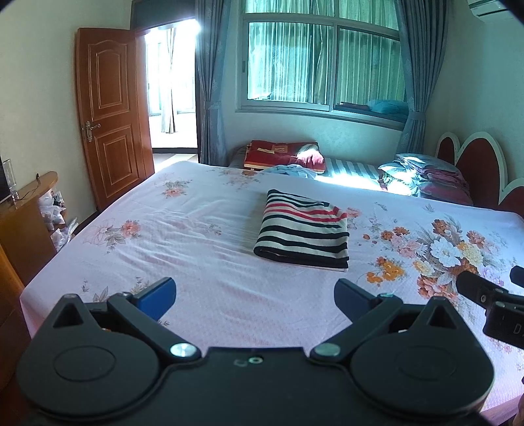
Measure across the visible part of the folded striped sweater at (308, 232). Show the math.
Actual size ~ 21.4 cm
Edge pixels: (261, 221), (348, 243)
Apparent size = sqrt((348 - 261)**2 + (243 - 221)**2) = 90 px
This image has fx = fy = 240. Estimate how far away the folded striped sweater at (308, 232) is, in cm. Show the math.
Distance = focal length * actual size / apparent size = 240 * 21.4 / 90 = 57.1 cm
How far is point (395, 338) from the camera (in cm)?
5.9
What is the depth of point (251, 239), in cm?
61.0
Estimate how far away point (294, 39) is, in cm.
175.4
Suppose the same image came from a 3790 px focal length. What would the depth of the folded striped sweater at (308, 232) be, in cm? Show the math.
Distance = focal length * actual size / apparent size = 3790 * 21.4 / 90 = 901.2 cm
